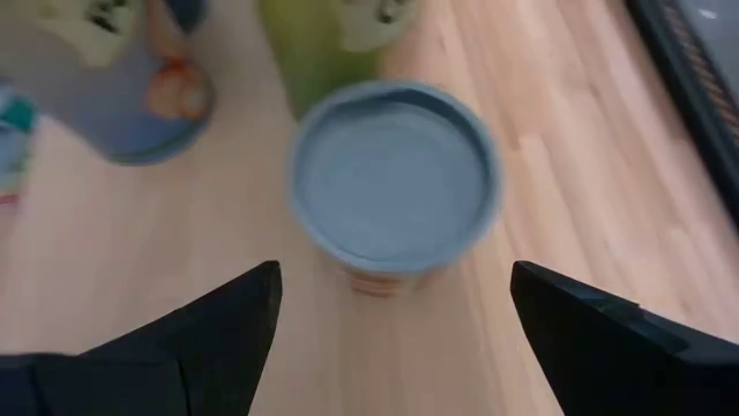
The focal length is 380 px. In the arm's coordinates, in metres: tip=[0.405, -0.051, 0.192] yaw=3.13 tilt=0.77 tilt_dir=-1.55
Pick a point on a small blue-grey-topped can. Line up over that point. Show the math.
Small blue-grey-topped can: at (393, 186)
Spot straight below the gripper: (402, 275)
Gap right in the image ≈ -0.002 m
Gap up in the image ≈ 0.026 m
Image right, in the arm's axes = (cos(yaw), sin(yaw)) = (cos(3.13), sin(3.13)) = (-1.000, 0.012)
Image up, in the arm's axes = (-sin(yaw), cos(yaw)) = (-0.012, -1.000)
Move = gap right * image right + gap up * image up = -0.002 * (-1.000, 0.012) + 0.026 * (-0.012, -1.000) = (0.002, -0.026) m
Target = tip + move = (0.405, -0.051) + (0.002, -0.026) = (0.407, -0.077) m
Length of the move = sqrt(0.002^2 + (-0.026)^2) = 0.026 m
Lined up before the move (within 0.02 m)? 0.026 >= 0.02, so no
